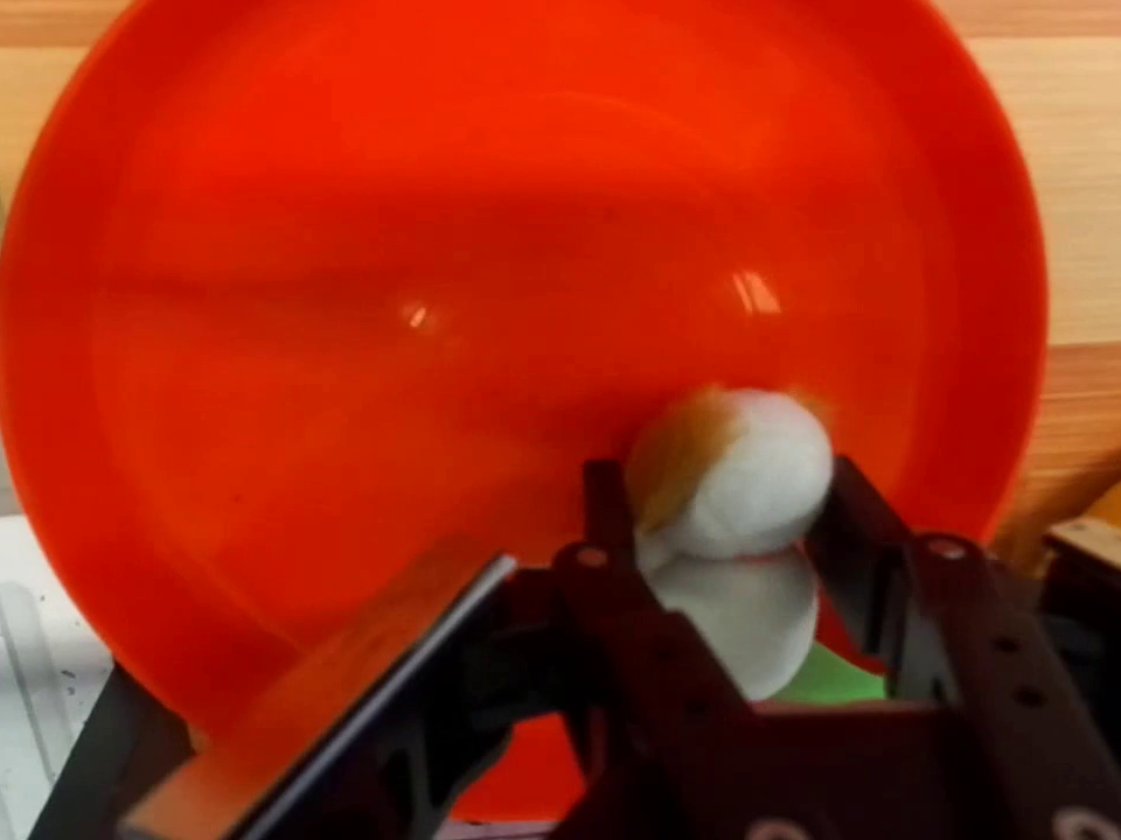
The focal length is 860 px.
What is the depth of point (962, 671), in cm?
9.0
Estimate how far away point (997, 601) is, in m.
0.10
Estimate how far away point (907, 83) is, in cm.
14.1
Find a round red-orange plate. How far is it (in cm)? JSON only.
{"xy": [415, 225], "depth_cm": 15.2}
